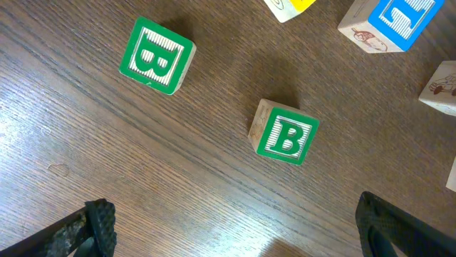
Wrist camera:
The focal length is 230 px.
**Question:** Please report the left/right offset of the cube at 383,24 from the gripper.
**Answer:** Something like 83 millimetres to the right.

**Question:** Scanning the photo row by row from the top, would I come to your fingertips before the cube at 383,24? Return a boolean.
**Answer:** False.

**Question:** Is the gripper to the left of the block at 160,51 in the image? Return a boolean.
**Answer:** False

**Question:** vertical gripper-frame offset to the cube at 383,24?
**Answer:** Moving 68 millimetres up aligns it.

